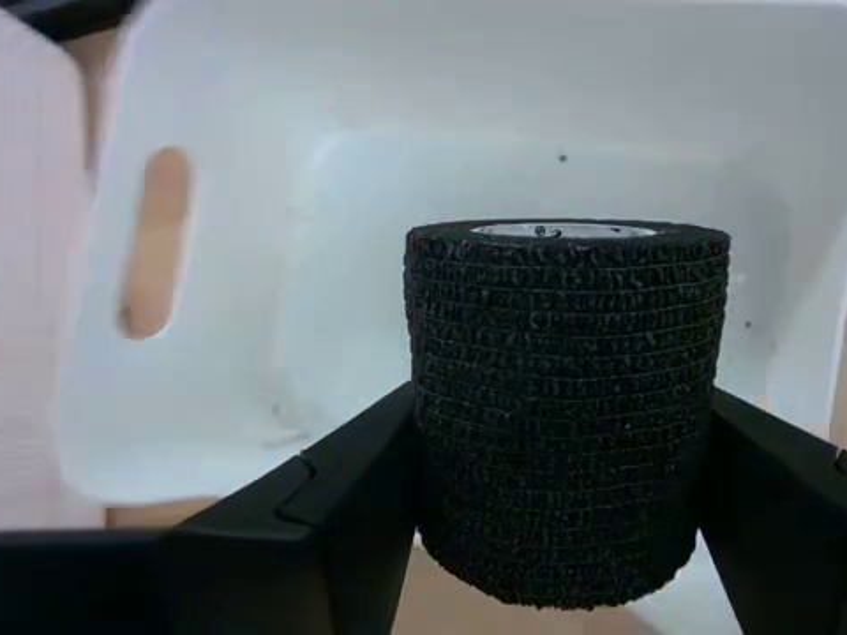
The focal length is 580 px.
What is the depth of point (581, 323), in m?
0.072
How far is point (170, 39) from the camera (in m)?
0.167
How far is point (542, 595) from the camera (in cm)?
8.0
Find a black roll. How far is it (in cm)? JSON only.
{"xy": [565, 309], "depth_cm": 7.2}
